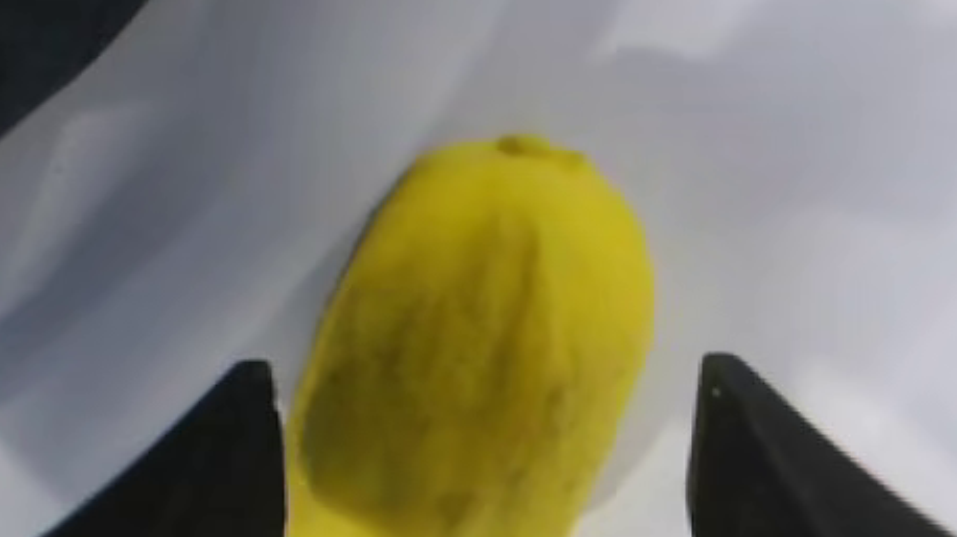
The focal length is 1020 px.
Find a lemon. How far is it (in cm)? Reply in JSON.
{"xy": [477, 375], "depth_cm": 11.9}
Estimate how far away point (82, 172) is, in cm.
19.1
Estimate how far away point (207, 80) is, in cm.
18.7
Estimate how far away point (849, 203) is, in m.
0.155
